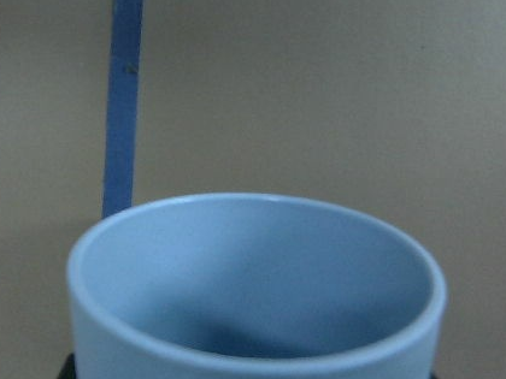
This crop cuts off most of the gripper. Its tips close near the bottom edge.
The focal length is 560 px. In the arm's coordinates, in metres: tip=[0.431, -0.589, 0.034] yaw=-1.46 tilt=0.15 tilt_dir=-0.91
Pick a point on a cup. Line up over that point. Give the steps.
Cup: pixel (251, 325)
Where the gripper would land: (238, 371)
Gap right in the picture: about 0.003 m
Gap up in the picture: about 0.015 m
Picture right, in the arm's axes = (cos(yaw), sin(yaw)) = (cos(-1.46), sin(-1.46)) = (0.111, -0.994)
Picture up, in the arm's axes = (-sin(yaw), cos(yaw)) = (0.994, 0.111)
Move = gap right * picture right + gap up * picture up = 0.003 * (0.111, -0.994) + 0.015 * (0.994, 0.111) = (0.015, -0.001) m
Goal = tip + move = (0.431, -0.589) + (0.015, -0.001) = (0.446, -0.590) m
Distance to move = sqrt(0.015^2 + (-0.001)^2) = 0.015 m
Lined up to begin with (within 0.02 m)? 0.015 < 0.02, so yes
